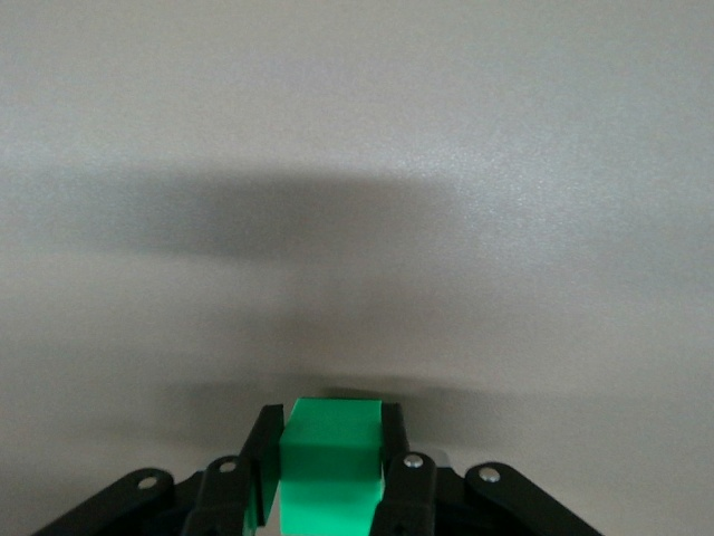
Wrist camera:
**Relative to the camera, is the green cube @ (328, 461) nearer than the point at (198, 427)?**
yes

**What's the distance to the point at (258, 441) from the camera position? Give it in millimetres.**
That's 132 mm.

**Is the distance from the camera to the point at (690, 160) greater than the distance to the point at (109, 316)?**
no

